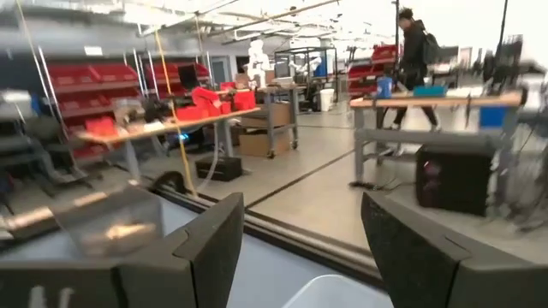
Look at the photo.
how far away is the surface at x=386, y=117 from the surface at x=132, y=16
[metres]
That's roughly 3.91 metres.
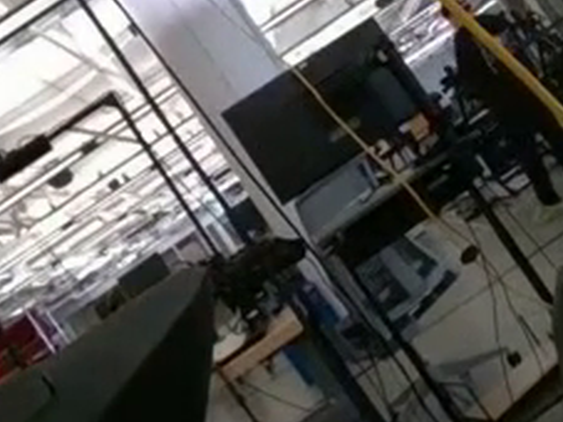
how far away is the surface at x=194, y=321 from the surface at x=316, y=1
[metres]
That's roughly 4.37 metres.
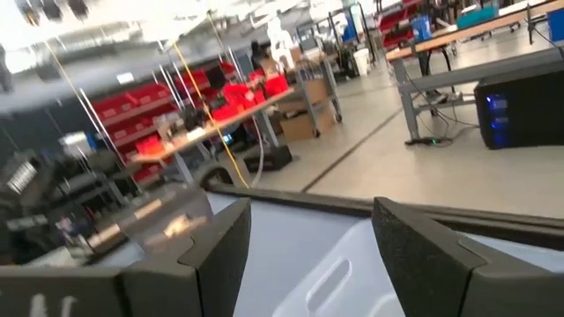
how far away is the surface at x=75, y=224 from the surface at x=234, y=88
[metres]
That's roughly 2.46 metres.
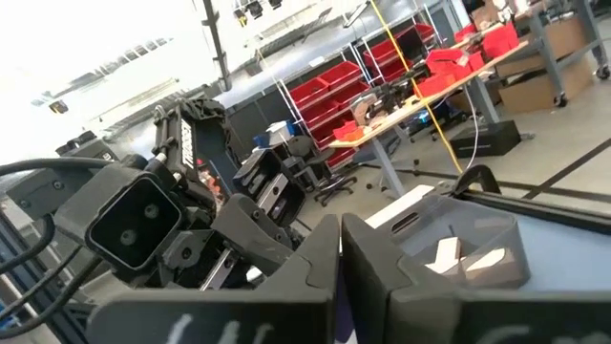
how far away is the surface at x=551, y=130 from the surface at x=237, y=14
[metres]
That's roughly 3.70 metres.
